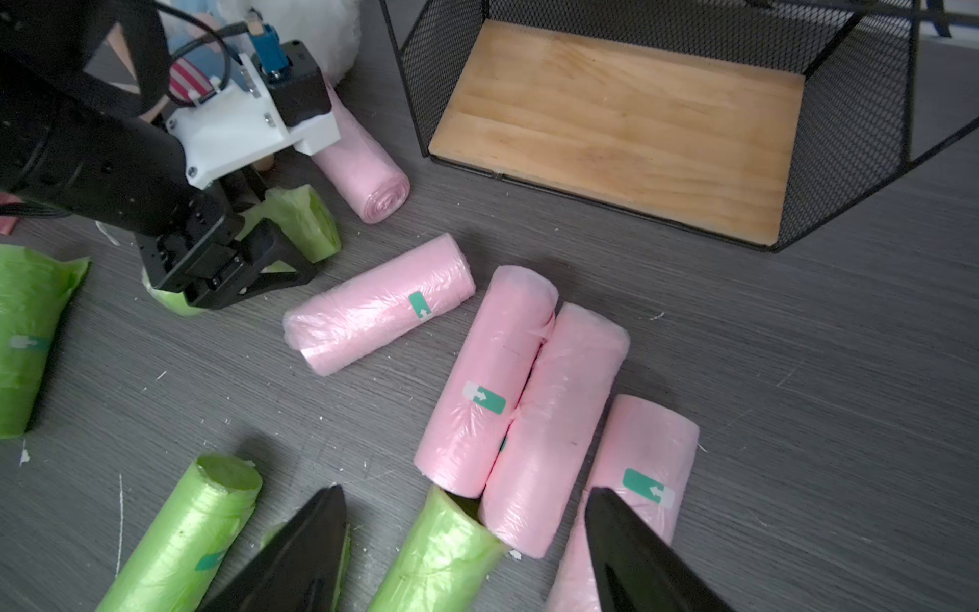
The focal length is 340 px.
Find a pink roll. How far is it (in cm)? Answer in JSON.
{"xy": [470, 419], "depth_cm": 21.2}
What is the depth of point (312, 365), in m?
0.242
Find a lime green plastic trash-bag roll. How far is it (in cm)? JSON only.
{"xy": [164, 579], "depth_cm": 21.8}
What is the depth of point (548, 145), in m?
0.294
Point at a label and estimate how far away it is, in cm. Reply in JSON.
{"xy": [637, 481], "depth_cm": 19.0}
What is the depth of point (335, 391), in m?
0.275
